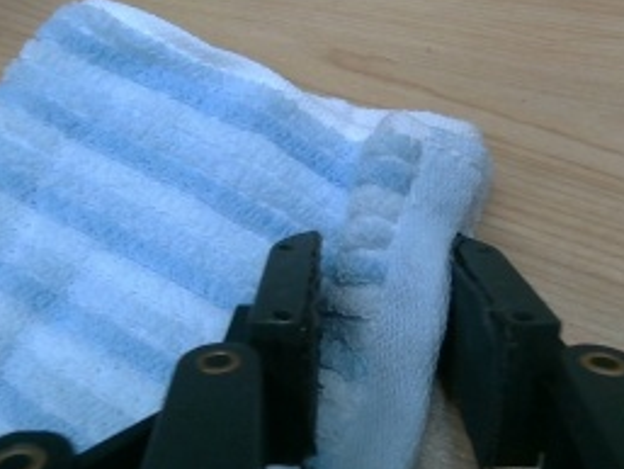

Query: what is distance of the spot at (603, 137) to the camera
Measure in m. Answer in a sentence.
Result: The range from the camera to the spot at (603, 137) is 0.125 m.
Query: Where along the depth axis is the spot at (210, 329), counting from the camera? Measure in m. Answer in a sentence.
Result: As far as I can tell, the spot at (210, 329) is 0.086 m from the camera.
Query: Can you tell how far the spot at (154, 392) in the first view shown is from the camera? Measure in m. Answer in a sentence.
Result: Looking through the camera, the spot at (154, 392) in the first view shown is about 0.083 m away.
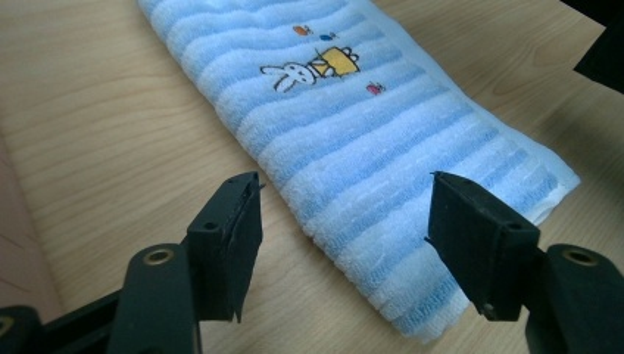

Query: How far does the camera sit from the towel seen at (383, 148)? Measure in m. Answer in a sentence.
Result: Looking through the camera, the towel seen at (383, 148) is about 0.153 m away.
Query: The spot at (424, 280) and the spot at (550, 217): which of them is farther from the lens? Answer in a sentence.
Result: Out of the spot at (424, 280) and the spot at (550, 217), the one further from the camera is the spot at (550, 217).
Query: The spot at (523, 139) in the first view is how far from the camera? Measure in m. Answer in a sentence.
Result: The scene depth at the spot at (523, 139) in the first view is 0.129 m.
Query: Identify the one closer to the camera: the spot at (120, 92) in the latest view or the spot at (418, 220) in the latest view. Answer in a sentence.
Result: Looking at the spot at (120, 92) in the latest view and the spot at (418, 220) in the latest view, the camera sits closer to the spot at (418, 220) in the latest view.
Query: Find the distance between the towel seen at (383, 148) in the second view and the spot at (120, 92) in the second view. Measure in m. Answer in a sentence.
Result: The distance from the towel seen at (383, 148) in the second view to the spot at (120, 92) in the second view is 0.142 m.
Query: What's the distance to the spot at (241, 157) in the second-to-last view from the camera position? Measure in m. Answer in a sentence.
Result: The range from the camera to the spot at (241, 157) in the second-to-last view is 0.112 m.
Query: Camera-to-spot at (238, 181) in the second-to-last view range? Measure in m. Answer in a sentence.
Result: The photo places the spot at (238, 181) in the second-to-last view at a depth of 0.111 m.
